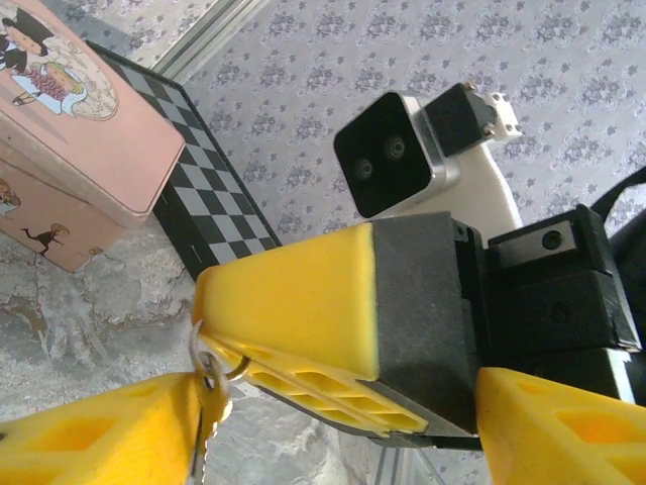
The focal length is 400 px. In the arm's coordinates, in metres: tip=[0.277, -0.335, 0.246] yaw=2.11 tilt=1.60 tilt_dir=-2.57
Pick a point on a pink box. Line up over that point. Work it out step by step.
Pink box: pixel (88, 152)
Going straight down, the gripper lands at: (333, 392)
Offset right in the picture ~ -0.127 m
Offset up in the picture ~ 0.225 m
Picture right, in the arm's axes = (cos(yaw), sin(yaw)) = (cos(2.11), sin(2.11)) = (-0.513, 0.858)
Picture up, in the arm's axes = (-sin(yaw), cos(yaw)) = (-0.858, -0.513)
Move = offset right * picture right + offset up * picture up = -0.127 * (-0.513, 0.858) + 0.225 * (-0.858, -0.513) = (-0.128, -0.224) m
Goal = tip + move = (0.277, -0.335) + (-0.128, -0.224) = (0.149, -0.559) m
Distance to move = sqrt((-0.128)**2 + (-0.224)**2) = 0.258 m
Already lined up (within 0.02 m)? 0.258 >= 0.02, so no
